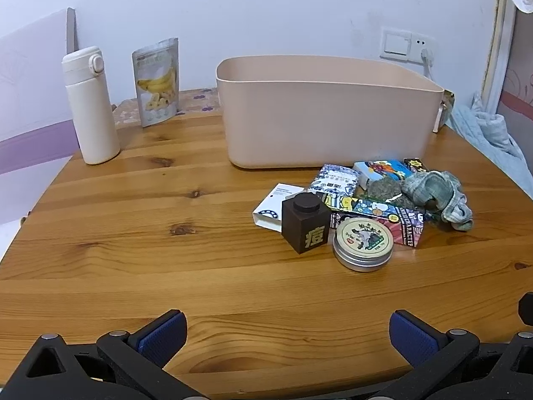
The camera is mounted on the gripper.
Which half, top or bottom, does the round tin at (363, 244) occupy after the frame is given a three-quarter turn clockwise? top
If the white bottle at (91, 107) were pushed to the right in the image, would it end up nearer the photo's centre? yes
